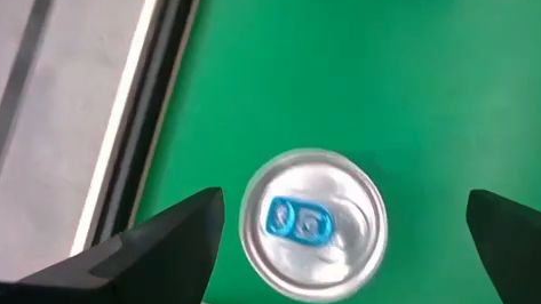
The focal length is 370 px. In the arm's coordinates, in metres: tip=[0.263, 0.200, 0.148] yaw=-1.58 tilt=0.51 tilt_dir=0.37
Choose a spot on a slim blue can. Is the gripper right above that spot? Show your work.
Slim blue can: at (312, 223)
Going straight down, the gripper lands at: (352, 201)
Error right in the picture: about -0.013 m
Error up in the picture: about -0.007 m
Picture right, in the arm's axes = (cos(yaw), sin(yaw)) = (cos(-1.58), sin(-1.58)) = (-0.009, -1.000)
Picture up, in the arm's axes = (-sin(yaw), cos(yaw)) = (1.000, -0.009)
Move = error right * picture right + error up * picture up = -0.013 * (-0.009, -1.000) + (-0.007) * (1.000, -0.009) = (-0.007, 0.013) m
Target = tip + move = (0.263, 0.200) + (-0.007, 0.013) = (0.256, 0.213) m
Length of the move = sqrt((-0.007)^2 + 0.013^2) = 0.015 m
Lined up (within 0.02 m)? 0.015 < 0.02, so yes
